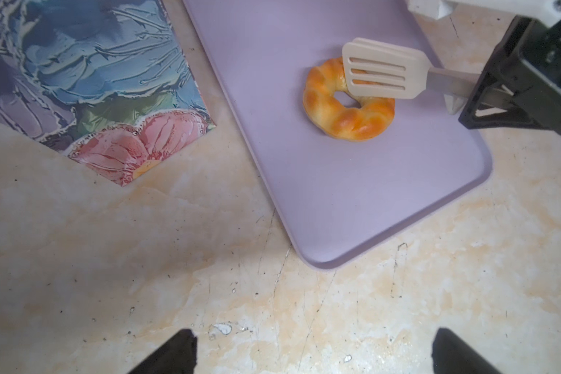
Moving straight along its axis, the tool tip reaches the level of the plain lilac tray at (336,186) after 0.193 metres.
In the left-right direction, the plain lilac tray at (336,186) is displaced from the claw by 0.029 metres to the right.
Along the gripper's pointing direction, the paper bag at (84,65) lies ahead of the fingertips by 0.109 metres.
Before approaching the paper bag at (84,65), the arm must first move 0.138 metres to the left and 0.092 metres up.
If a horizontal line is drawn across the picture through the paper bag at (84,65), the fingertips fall below it.
